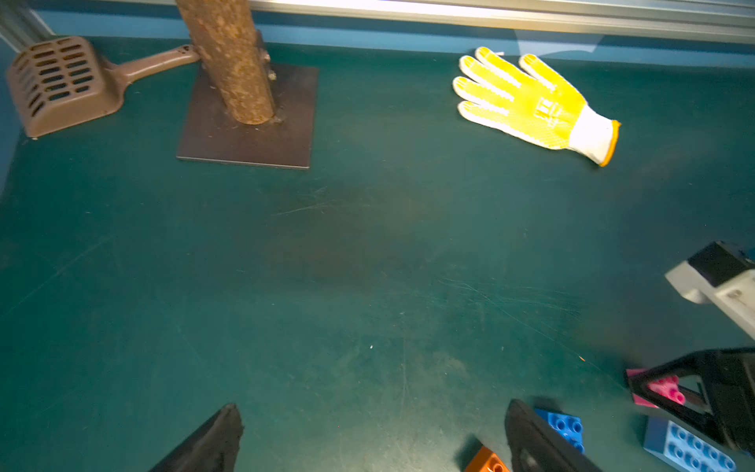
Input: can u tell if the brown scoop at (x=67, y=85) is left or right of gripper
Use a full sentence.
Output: In this image, the brown scoop at (x=67, y=85) sits on the gripper's left.
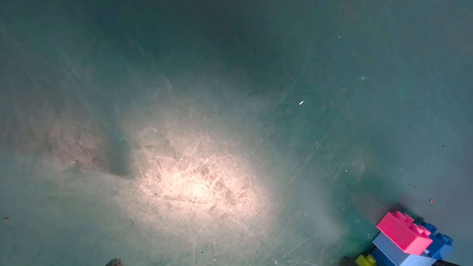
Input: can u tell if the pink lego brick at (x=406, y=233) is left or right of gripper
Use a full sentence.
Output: In this image, the pink lego brick at (x=406, y=233) sits on the gripper's right.
